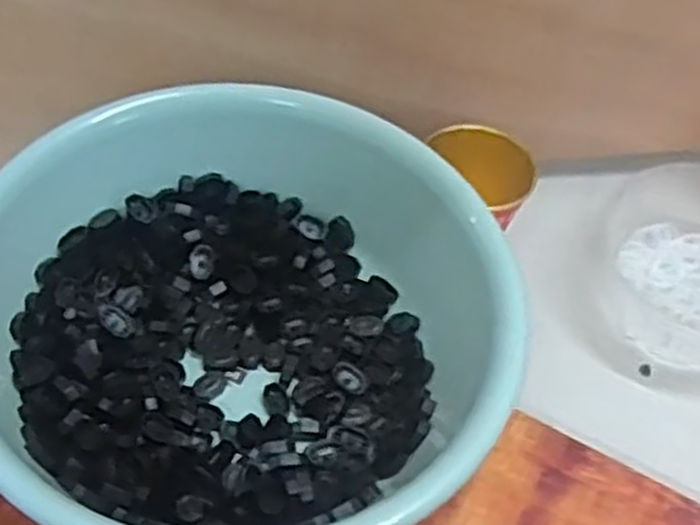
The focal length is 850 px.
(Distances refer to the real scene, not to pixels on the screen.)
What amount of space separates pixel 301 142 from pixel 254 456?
0.202 m

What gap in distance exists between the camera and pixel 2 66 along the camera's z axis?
510 mm

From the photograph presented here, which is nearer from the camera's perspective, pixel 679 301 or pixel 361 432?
pixel 361 432

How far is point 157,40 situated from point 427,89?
0.180 metres

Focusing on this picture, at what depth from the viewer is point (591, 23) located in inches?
22.04

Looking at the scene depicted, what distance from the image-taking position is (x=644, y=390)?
55.7cm

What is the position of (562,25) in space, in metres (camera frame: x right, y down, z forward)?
(0.126, -0.144, 0.559)

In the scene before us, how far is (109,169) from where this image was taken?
51.2cm

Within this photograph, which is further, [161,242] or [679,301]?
[679,301]

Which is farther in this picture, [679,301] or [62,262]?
[679,301]

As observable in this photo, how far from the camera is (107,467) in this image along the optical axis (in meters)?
0.436

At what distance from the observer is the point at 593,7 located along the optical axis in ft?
1.812

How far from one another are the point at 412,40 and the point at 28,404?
0.321 m

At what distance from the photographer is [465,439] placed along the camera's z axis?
0.401m

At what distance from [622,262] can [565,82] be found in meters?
0.127

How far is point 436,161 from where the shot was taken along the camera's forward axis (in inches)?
19.87

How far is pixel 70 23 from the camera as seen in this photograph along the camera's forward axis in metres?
0.498

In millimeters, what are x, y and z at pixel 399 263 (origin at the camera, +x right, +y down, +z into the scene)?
(28, 1, 538)

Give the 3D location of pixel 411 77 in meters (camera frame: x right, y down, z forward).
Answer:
(0.036, -0.119, 0.570)

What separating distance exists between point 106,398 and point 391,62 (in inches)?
10.94
